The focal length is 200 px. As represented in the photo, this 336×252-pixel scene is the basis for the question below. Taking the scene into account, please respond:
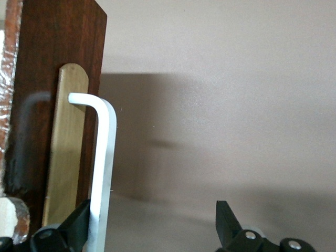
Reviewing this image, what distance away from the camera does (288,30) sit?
0.24m

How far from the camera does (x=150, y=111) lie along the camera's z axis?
0.918 feet

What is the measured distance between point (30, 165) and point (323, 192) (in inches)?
11.08

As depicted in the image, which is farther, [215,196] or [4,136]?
[215,196]

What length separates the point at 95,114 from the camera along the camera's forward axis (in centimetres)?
18.2

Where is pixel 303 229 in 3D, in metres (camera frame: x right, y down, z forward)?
(0.152, 0.114, 0.228)

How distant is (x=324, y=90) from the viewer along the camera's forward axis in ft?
0.75

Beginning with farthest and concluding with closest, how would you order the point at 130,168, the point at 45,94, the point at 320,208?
the point at 130,168
the point at 320,208
the point at 45,94

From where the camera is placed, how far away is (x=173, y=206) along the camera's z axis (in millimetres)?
267

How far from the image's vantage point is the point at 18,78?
0.12 meters

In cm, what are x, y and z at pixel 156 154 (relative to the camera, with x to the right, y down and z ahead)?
(-1.8, 3.5, 27.6)

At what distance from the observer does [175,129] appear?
27.0cm

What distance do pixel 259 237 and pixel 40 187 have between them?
0.14 meters

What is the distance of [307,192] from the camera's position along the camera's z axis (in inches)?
8.99

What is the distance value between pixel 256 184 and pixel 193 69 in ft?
0.54

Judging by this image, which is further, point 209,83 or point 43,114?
point 209,83

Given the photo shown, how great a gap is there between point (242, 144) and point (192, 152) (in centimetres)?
6.4
